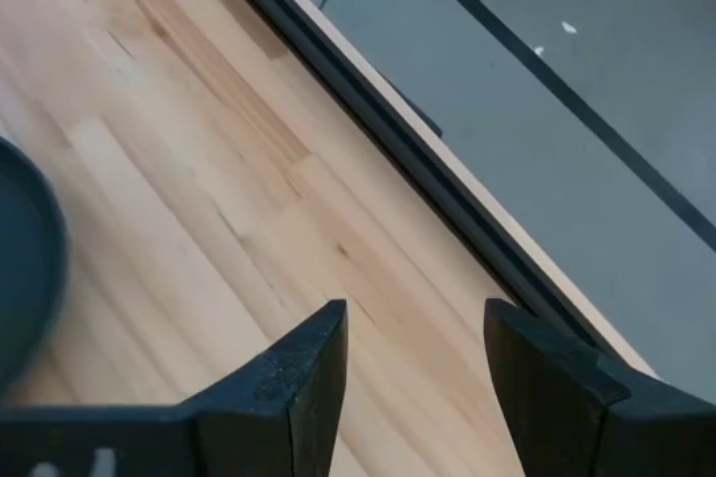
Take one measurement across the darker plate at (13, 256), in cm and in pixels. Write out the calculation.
Actual span ≈ 12.7 cm
Edges: (12, 146), (12, 382)
Apparent span = 382 - 146 = 236 px
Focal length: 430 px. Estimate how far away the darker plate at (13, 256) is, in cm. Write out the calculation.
Depth = focal length * actual span / apparent span = 430 * 12.7 / 236 = 23.1 cm
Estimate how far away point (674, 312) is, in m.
1.277
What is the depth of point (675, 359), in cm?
123.0
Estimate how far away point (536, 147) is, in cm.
138.5
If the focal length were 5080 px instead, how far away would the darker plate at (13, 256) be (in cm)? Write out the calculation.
Depth = focal length * actual span / apparent span = 5080 * 12.7 / 236 = 273.4 cm
